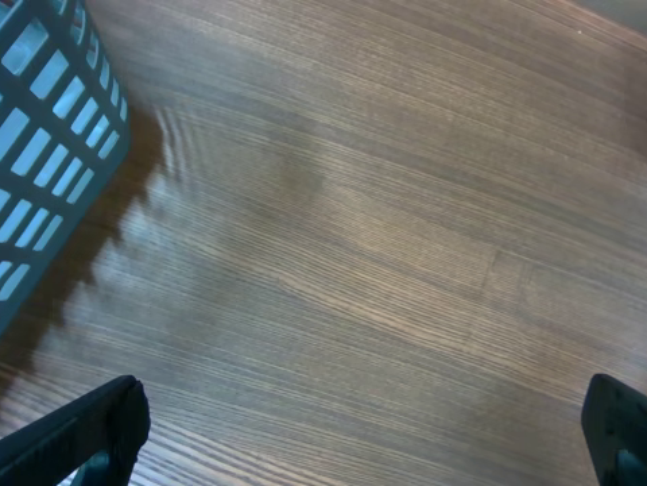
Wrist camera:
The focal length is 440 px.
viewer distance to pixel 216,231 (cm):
36
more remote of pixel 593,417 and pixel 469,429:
pixel 469,429
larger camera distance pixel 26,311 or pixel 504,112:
pixel 504,112
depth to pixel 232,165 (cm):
37
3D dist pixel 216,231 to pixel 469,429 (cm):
26
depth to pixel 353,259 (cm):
36
